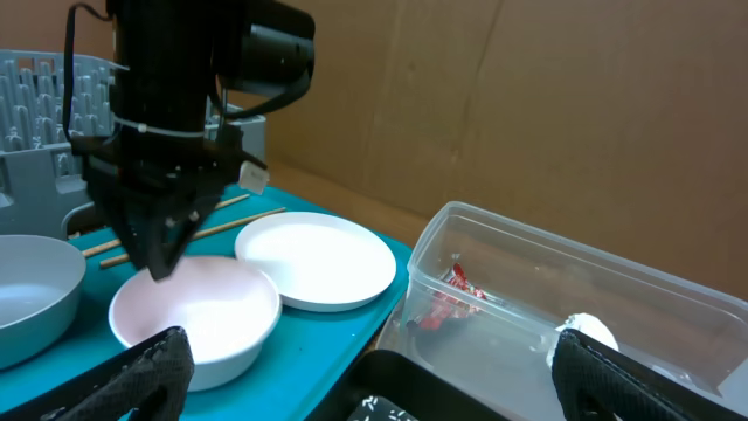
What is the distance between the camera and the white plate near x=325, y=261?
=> 45.3 centimeters.
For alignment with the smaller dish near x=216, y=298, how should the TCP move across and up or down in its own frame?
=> Left 13.2 centimeters; down 13.2 centimeters.
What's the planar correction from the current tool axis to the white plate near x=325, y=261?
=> Left 5.6 centimeters; down 17.4 centimeters.
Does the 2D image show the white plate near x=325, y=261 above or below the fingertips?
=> Above.
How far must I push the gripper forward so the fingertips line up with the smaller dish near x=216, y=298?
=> 18.8 centimeters.
